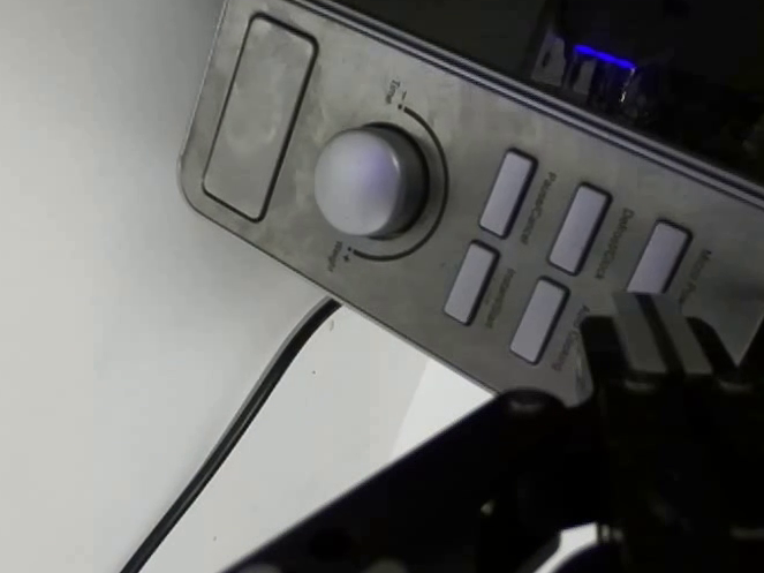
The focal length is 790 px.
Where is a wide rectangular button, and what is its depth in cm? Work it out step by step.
Position in the image: (547, 300)
Endpoints: (522, 357), (555, 283)
Span in pixels = sqrt((555 - 522)^2 + (357 - 283)^2) = 81 px
True span: about 2.2 cm
Distance from the camera = focal length * true span / span in pixels = 790 * 2.2 / 81 = 21.5 cm
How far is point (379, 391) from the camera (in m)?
0.513
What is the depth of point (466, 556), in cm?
10.0
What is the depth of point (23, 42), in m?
0.208
